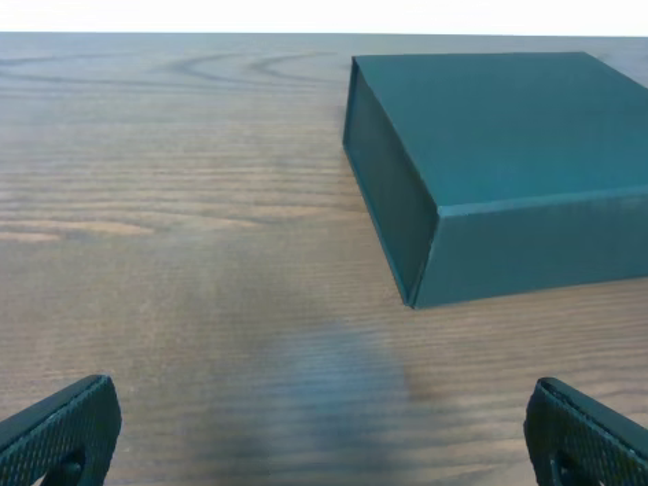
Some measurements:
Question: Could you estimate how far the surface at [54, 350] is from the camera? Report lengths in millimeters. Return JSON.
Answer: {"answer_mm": 242}

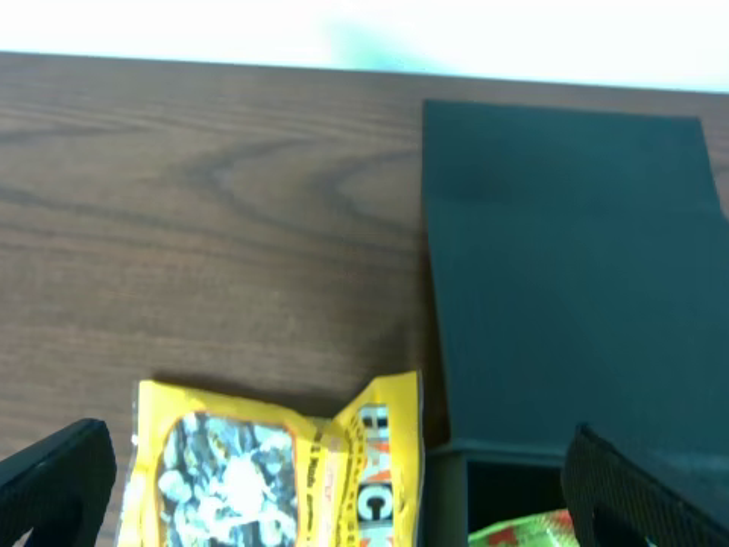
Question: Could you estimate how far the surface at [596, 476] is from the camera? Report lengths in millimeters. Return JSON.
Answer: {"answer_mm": 86}

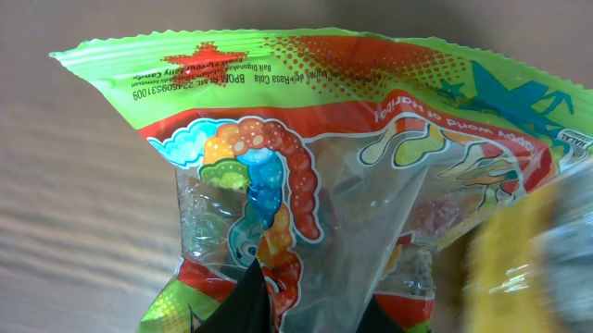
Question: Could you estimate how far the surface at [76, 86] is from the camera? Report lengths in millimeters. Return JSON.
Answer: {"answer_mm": 162}

